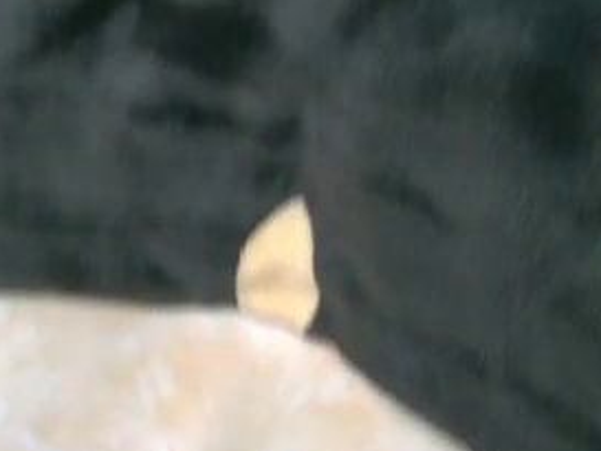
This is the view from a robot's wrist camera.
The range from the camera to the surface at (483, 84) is 246 millimetres.
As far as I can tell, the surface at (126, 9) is 294 millimetres from the camera.
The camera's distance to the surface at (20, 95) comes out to 320 millimetres.
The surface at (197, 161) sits 317 millimetres from the camera.
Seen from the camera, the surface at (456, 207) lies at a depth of 269 millimetres.
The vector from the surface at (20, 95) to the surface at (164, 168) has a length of 54 millimetres.
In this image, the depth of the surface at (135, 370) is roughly 358 millimetres.
